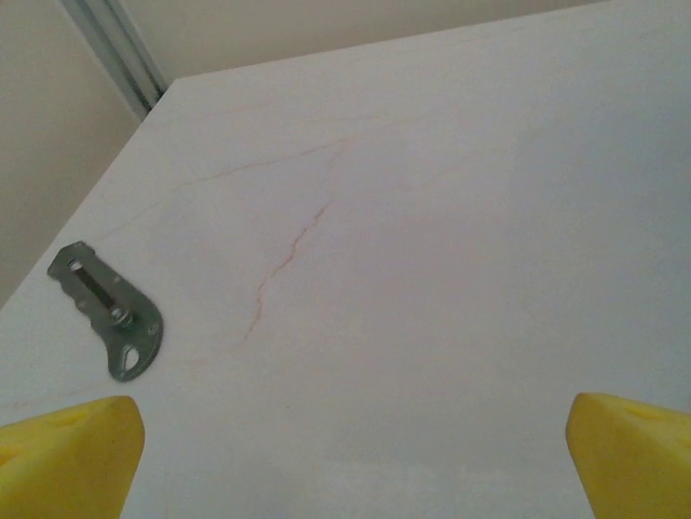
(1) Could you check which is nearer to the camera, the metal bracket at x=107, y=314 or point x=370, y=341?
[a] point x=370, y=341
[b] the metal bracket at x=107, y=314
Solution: a
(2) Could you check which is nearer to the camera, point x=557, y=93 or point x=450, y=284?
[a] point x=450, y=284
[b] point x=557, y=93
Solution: a
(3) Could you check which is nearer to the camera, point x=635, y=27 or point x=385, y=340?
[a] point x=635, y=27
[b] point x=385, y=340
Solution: b
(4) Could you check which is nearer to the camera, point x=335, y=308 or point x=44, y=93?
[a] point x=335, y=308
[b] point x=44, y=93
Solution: a
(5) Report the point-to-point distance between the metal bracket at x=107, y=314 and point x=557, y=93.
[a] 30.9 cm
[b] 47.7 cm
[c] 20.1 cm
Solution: a
